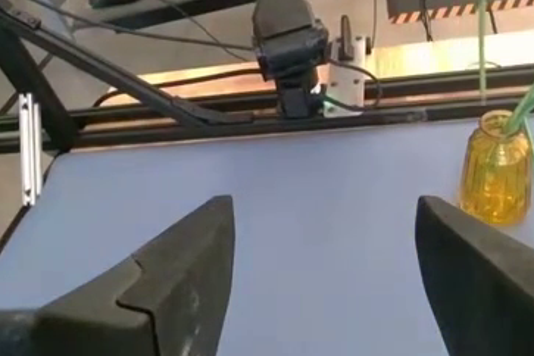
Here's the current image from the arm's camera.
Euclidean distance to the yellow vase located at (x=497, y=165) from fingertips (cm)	36.1
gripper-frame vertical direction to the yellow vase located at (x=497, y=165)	down
